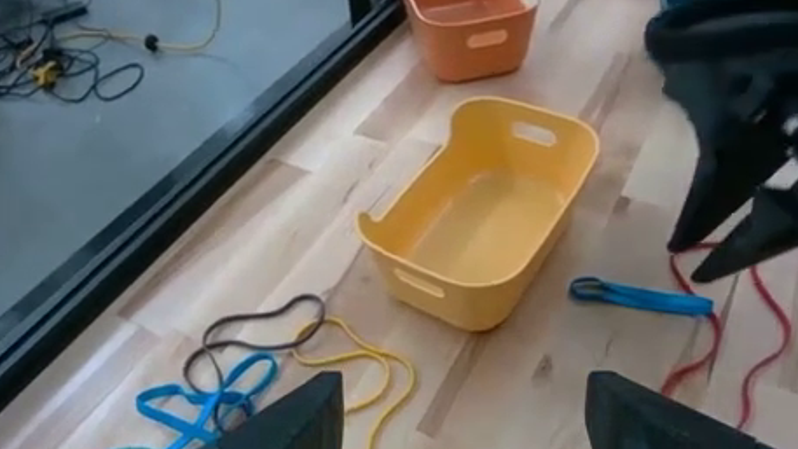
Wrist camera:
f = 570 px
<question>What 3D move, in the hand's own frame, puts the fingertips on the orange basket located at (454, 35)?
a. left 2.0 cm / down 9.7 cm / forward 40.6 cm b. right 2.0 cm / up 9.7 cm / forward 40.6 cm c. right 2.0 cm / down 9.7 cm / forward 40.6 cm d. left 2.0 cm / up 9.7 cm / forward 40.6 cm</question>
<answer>b</answer>
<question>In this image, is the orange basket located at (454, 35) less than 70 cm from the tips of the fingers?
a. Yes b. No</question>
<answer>a</answer>
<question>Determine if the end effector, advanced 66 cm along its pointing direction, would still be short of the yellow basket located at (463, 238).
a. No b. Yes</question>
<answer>a</answer>
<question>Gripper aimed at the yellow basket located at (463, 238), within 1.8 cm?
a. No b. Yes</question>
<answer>a</answer>
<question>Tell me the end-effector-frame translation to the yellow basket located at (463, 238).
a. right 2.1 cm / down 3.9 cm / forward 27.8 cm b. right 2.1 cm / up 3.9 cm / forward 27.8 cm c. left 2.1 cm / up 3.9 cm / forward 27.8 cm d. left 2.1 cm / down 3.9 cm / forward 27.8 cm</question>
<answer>a</answer>
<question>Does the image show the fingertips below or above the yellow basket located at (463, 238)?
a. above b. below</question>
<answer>b</answer>
